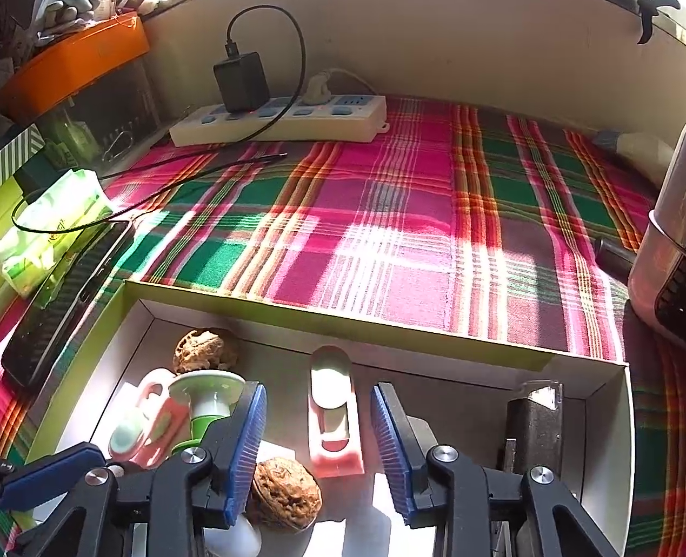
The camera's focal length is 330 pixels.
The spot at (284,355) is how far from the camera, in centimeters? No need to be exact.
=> 15 cm
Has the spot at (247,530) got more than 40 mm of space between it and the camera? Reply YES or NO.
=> YES
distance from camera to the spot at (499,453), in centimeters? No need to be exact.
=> 11 cm
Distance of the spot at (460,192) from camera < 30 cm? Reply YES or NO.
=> YES
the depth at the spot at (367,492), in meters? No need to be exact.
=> 0.11 m
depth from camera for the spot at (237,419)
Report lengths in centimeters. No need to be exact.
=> 9 cm
